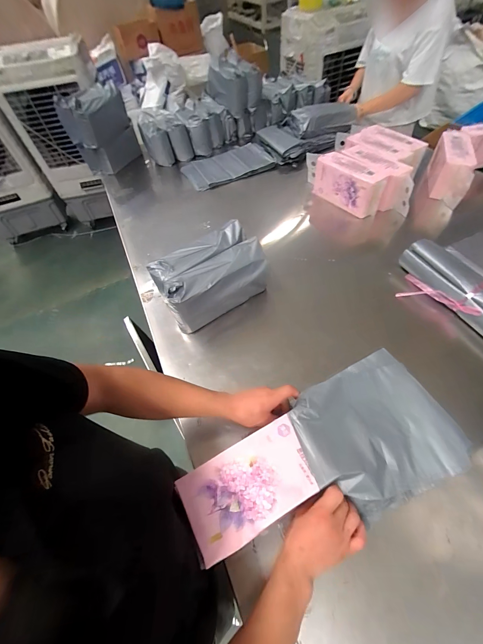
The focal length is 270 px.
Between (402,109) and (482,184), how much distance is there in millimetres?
666

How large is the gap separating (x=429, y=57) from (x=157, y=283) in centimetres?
158.7

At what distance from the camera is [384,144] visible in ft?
3.311

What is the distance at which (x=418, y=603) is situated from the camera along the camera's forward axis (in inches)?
16.18

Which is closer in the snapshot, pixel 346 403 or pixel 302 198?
pixel 346 403

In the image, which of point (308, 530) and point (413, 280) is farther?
point (413, 280)

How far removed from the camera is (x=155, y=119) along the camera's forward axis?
4.274ft

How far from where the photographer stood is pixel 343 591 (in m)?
0.423

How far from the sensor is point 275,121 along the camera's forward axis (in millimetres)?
1444

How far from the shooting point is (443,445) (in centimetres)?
52.2

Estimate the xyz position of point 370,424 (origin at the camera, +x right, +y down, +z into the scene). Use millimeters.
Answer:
(250, 198, 528)

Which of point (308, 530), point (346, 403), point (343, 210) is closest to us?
point (308, 530)

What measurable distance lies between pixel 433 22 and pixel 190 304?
1.724 meters

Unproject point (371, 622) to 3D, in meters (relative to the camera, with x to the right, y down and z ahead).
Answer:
(0.192, 0.445, 0.403)

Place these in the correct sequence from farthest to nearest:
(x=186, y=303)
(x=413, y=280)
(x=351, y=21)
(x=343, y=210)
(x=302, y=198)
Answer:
(x=351, y=21) → (x=302, y=198) → (x=343, y=210) → (x=413, y=280) → (x=186, y=303)

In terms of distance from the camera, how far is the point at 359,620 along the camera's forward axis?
0.406 m

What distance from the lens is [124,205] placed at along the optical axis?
1.359 meters

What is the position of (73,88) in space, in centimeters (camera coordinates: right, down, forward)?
(-98.7, -137.6, 161.0)

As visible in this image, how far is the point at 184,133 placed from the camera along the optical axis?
4.222ft

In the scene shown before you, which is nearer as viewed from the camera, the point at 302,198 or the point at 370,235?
the point at 370,235

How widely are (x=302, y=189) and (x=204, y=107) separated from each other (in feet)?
2.507

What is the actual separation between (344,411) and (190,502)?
0.320 meters

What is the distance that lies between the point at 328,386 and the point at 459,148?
3.613 ft
